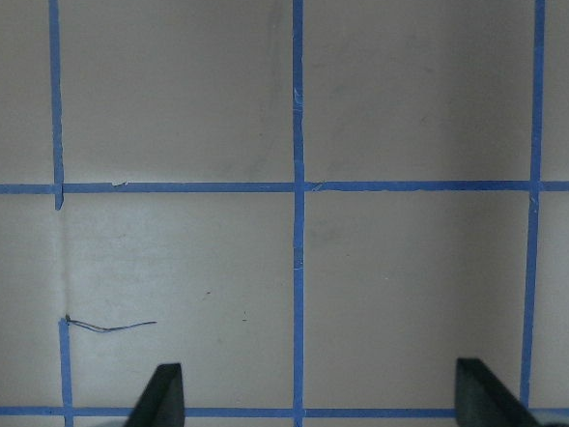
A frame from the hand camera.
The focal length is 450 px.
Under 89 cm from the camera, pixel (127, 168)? yep
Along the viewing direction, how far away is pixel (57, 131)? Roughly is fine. 46 cm
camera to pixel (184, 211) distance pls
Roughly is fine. 46 cm
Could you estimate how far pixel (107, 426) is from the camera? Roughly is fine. 48 cm
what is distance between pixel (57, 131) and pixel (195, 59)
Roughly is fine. 16 cm
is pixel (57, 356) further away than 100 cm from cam nope
